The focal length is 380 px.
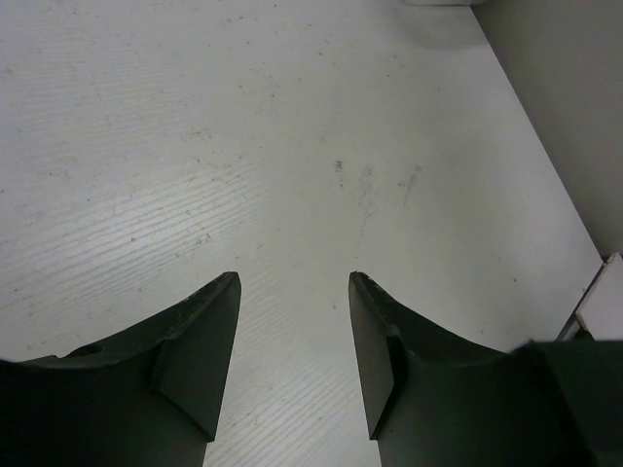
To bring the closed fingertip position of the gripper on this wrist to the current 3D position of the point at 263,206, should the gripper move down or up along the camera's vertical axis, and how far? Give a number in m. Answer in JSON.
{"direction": "up", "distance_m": 0.039}

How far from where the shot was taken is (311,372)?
251 mm

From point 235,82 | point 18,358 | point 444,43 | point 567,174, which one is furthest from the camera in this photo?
point 567,174

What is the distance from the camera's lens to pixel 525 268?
0.423 m

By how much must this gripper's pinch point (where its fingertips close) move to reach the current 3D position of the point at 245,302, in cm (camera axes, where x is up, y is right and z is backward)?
(-2.3, -3.2, -9.0)

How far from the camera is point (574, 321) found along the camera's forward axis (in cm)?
44.9

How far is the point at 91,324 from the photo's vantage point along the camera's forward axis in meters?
0.192

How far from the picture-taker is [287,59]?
315mm

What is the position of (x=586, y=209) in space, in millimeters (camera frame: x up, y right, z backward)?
(44, 425, -565)

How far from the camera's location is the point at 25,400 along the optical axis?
4.4cm

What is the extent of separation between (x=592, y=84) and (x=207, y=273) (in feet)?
1.879

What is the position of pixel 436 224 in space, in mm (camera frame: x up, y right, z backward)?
(14, 126, -360)

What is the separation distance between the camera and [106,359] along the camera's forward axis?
0.067 meters

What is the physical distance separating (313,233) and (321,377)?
10.0 centimetres

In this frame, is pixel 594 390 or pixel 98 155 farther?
pixel 98 155

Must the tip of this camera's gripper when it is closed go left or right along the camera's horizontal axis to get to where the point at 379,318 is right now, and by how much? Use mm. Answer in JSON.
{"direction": "right", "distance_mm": 23}

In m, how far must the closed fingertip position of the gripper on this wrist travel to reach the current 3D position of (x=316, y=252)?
0.130

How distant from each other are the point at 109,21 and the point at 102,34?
12 mm

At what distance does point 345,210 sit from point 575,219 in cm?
41.5

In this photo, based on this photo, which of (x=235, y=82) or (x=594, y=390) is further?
(x=235, y=82)

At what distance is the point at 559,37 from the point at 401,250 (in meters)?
0.431

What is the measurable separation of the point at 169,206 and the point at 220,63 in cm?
12.1

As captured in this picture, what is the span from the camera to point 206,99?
0.263m

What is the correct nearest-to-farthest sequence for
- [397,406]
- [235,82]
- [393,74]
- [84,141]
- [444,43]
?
[397,406]
[84,141]
[235,82]
[393,74]
[444,43]

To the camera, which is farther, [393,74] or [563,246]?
[563,246]

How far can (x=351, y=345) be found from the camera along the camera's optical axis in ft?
0.896

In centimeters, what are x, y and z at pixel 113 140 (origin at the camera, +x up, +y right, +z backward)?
(5.8, -11.3, -22.2)
